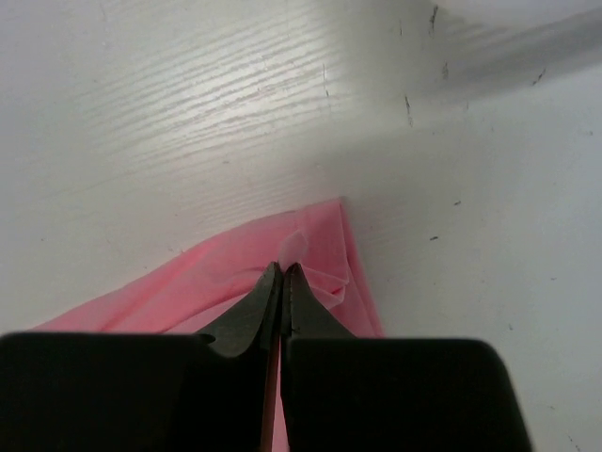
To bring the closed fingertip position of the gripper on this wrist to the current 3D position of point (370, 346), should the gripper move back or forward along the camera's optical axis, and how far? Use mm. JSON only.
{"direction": "back", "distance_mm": 116}

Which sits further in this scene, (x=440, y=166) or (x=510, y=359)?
(x=510, y=359)

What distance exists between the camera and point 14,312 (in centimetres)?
21.6

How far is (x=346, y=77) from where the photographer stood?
18.0cm

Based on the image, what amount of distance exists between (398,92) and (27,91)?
0.19 meters

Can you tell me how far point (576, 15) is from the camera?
17.0cm

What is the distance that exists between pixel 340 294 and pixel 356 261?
0.02m

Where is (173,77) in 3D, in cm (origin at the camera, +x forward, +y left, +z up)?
(18.1, 6.3, 7.6)

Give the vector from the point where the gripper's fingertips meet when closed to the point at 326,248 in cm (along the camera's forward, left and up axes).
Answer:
(5.2, -2.0, 0.8)

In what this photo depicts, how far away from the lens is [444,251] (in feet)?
0.67

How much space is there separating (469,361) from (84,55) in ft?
0.70

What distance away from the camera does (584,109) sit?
0.595ft

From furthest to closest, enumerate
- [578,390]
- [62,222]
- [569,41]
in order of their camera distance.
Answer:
[578,390] → [62,222] → [569,41]

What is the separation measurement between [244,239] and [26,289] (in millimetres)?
132

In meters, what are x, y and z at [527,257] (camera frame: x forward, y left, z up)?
(0.203, -0.125, -0.014)

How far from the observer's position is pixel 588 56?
175mm

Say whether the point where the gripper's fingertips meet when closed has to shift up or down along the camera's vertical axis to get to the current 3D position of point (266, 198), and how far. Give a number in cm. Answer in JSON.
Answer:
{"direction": "up", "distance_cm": 3.4}

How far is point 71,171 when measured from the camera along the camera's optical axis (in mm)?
194

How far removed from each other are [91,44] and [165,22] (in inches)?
1.51

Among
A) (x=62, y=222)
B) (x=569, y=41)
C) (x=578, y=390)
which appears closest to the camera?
(x=569, y=41)

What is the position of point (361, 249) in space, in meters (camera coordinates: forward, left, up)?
(0.203, -0.033, -0.010)

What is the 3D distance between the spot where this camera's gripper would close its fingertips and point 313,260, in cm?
5.5

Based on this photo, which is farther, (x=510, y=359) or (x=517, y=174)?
(x=510, y=359)

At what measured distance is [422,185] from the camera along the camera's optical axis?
193 millimetres

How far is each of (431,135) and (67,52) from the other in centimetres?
18.5

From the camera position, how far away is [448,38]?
0.17 meters

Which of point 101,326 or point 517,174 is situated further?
point 101,326
